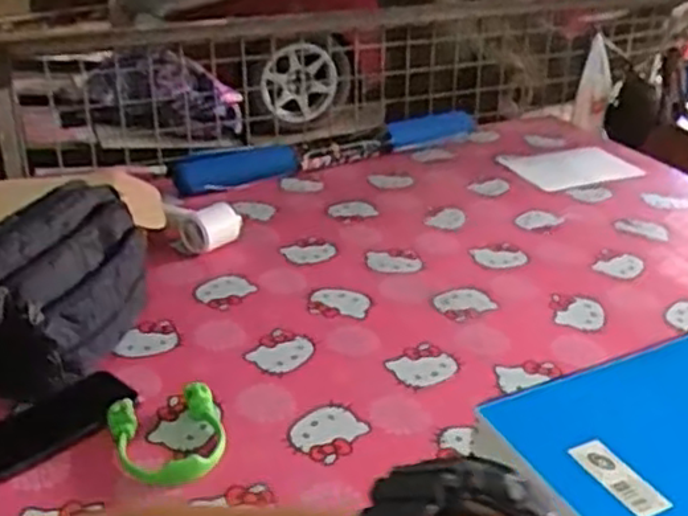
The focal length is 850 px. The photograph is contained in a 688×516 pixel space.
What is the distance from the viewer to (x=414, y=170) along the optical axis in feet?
4.872

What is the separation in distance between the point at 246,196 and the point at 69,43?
40.8 cm

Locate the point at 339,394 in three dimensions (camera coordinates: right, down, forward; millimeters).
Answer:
(-5, 148, 919)

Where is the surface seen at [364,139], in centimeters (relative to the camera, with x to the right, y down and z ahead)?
(3.6, -21.0, 150.8)

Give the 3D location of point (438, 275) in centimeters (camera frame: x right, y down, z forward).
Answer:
(12.8, 2.4, 114.7)

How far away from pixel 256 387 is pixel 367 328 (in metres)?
0.181

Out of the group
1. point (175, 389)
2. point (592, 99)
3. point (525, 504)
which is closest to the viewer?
point (525, 504)

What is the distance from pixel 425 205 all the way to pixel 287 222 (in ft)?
0.753

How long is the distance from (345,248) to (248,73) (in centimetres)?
49.4

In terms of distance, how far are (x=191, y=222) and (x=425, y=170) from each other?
0.489 metres

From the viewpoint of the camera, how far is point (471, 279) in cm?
114.0

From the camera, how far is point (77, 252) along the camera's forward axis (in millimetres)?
920

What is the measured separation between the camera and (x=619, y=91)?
1798 mm

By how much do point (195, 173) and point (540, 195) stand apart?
0.576 m

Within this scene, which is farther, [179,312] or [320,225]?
[320,225]

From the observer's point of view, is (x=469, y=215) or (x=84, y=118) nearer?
(x=469, y=215)

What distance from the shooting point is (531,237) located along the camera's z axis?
1268 mm

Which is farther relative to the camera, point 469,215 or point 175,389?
point 469,215

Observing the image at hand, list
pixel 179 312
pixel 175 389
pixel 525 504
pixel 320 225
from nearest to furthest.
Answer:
pixel 525 504
pixel 175 389
pixel 179 312
pixel 320 225

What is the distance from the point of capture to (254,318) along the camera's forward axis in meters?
1.059

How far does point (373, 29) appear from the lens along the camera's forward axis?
5.005ft

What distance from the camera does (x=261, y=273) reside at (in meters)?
1.145

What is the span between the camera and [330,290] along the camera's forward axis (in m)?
1.098
